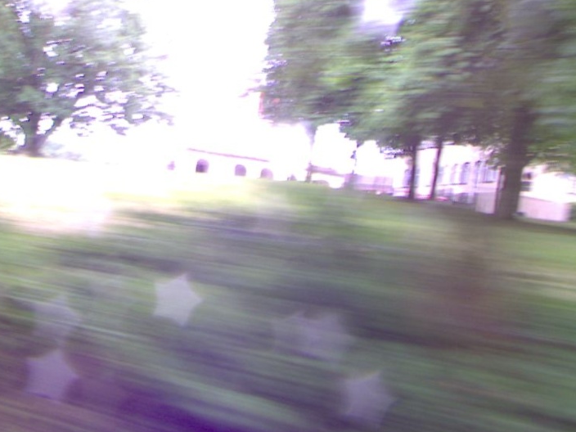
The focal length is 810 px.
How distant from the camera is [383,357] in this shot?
4.77m

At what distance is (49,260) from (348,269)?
2848mm

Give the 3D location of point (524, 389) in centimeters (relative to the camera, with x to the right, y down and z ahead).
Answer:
(126, 90, 452)

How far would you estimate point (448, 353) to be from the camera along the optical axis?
4718 mm

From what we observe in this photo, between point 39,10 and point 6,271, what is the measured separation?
62509 mm

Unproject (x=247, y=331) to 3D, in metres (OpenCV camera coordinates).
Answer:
(-0.24, 0.63, 4.59)

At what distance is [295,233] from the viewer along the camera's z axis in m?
6.09

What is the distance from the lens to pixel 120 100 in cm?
7289

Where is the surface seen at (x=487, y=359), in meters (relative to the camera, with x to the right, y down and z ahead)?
(1.09, 0.77, 4.65)

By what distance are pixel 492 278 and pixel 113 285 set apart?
276 centimetres

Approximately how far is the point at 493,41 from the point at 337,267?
1575 millimetres

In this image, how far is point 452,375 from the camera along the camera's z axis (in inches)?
180

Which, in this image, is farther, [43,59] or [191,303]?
[43,59]

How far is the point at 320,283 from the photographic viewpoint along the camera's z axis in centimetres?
489

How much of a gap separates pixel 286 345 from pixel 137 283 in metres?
1.51

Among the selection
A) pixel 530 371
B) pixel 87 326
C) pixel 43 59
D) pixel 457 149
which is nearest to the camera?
pixel 530 371

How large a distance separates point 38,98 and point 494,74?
6587 cm

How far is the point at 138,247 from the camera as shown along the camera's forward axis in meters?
6.21

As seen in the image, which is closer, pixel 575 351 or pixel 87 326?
pixel 575 351

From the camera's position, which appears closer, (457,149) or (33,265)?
(457,149)

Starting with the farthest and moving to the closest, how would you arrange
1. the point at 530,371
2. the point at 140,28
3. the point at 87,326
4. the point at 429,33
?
1. the point at 140,28
2. the point at 429,33
3. the point at 87,326
4. the point at 530,371

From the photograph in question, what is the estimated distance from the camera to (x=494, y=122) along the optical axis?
485cm

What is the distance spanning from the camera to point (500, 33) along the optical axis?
4869 mm
